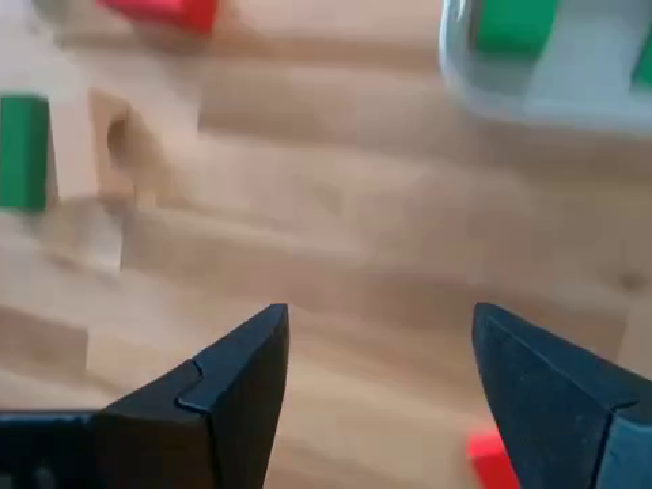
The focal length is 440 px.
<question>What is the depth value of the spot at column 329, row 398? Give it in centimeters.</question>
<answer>25.2 cm.</answer>
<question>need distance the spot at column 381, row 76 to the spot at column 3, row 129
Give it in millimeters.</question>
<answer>Roughly 246 mm.</answer>
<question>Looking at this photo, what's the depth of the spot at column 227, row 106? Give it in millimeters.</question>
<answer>The camera is 261 mm from the spot at column 227, row 106.</answer>
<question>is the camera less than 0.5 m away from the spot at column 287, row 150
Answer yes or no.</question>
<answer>yes</answer>
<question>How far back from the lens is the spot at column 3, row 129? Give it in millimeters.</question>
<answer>The spot at column 3, row 129 sits about 292 mm away.</answer>
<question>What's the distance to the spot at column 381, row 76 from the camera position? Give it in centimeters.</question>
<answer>Close to 23.3 cm.</answer>
